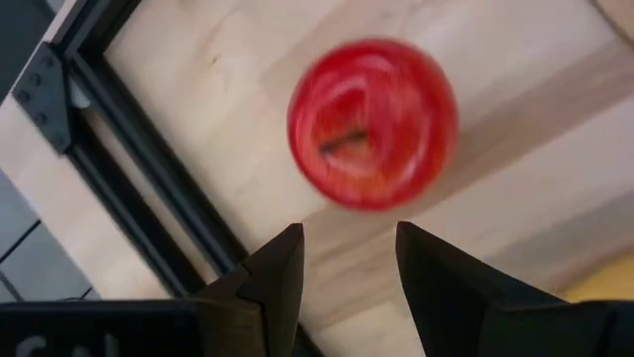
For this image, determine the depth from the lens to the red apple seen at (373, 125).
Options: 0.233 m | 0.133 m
0.133 m
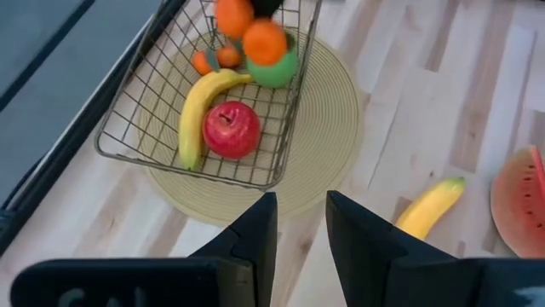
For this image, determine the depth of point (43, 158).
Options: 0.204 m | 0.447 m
0.447 m
